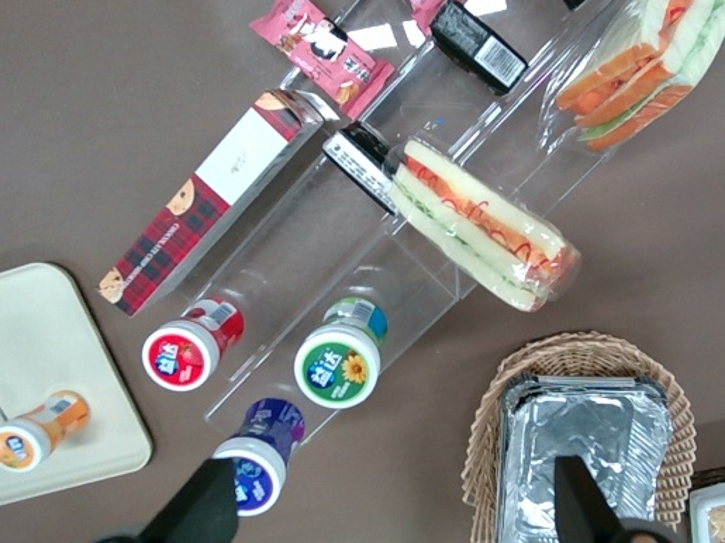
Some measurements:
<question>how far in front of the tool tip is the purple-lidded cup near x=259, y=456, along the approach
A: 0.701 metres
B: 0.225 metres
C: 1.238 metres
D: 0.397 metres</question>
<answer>B</answer>
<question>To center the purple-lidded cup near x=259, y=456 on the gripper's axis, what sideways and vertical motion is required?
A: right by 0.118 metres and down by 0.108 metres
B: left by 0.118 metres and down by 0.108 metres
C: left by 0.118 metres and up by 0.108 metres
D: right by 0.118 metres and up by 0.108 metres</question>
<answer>B</answer>
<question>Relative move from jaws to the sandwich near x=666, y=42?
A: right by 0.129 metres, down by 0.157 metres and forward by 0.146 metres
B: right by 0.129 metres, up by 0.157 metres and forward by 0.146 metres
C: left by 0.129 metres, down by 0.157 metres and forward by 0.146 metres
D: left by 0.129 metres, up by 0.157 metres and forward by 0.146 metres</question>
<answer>B</answer>
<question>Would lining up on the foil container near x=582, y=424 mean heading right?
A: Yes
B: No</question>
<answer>A</answer>
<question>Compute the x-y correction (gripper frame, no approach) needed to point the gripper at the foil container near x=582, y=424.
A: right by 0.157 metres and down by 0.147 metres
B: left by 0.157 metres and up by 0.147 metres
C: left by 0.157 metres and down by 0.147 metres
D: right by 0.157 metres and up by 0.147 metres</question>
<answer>A</answer>
